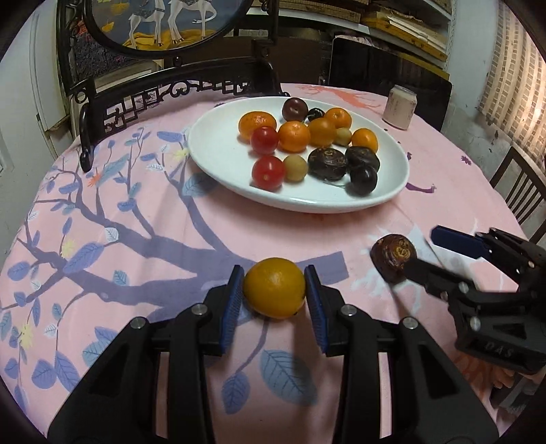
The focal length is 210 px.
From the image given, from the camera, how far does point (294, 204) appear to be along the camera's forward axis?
0.14 meters

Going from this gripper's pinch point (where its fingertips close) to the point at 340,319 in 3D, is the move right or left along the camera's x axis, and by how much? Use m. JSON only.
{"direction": "right", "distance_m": 0.027}

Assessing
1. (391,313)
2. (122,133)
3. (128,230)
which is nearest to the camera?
(391,313)

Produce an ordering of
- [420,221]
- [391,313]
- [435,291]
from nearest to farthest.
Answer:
[435,291] → [391,313] → [420,221]

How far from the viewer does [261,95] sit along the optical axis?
0.39 metres

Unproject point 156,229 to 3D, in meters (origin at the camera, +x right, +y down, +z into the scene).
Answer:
(-0.097, 0.011, 0.155)

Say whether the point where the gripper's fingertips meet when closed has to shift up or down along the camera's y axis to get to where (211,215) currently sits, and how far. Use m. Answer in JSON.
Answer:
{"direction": "up", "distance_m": 0.036}

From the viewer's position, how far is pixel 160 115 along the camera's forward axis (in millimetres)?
312

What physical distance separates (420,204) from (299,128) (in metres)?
0.17

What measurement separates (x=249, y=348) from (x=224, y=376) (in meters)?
0.02

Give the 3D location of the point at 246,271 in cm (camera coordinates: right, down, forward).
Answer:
(-1.8, 3.8, 14.2)

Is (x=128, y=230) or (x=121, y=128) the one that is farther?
(x=121, y=128)

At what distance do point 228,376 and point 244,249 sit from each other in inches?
3.56

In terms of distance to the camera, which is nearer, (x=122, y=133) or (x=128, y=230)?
(x=128, y=230)

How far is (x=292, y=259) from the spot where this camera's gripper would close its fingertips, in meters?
0.03

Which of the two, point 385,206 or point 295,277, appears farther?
point 385,206

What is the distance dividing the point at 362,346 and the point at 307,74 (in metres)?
1.19

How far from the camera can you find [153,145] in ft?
0.79

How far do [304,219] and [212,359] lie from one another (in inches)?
5.11

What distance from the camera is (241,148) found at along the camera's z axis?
23.5 cm

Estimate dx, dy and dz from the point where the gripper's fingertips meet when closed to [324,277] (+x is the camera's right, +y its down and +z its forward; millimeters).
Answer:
(37, 9, 12)

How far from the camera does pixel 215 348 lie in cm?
6.4

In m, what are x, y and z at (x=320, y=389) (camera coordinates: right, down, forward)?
(0.028, 0.103, 0.091)

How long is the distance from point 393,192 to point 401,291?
8.2 centimetres

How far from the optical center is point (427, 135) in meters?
0.37

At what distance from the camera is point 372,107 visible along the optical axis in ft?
1.44

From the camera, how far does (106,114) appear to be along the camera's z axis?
0.24 m
